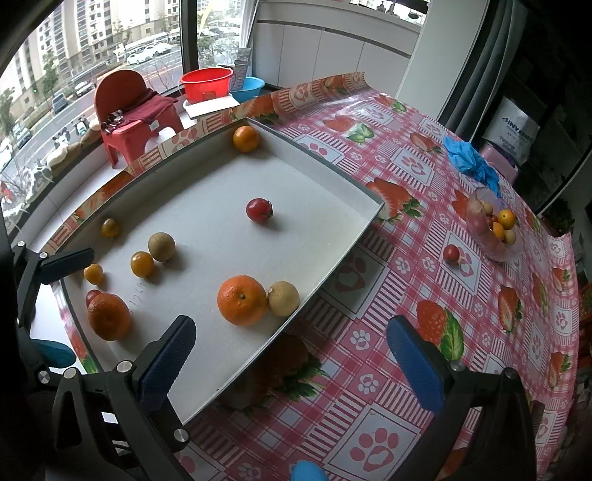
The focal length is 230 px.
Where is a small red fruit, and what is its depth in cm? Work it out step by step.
Position in the image: (259, 209)
Endpoints: (246, 210), (272, 210)
Apparent size = 272 - 246 = 26 px
Physical size ~ 2.5 cm
Depth = focal length * physical size / apparent size = 230 * 2.5 / 26 = 22.1 cm
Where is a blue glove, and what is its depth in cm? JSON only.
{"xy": [463, 156], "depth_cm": 34.1}
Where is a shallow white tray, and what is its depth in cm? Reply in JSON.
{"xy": [196, 194], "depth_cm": 23.1}
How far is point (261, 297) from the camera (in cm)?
16.2
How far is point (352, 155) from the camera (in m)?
0.306
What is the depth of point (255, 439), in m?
0.133
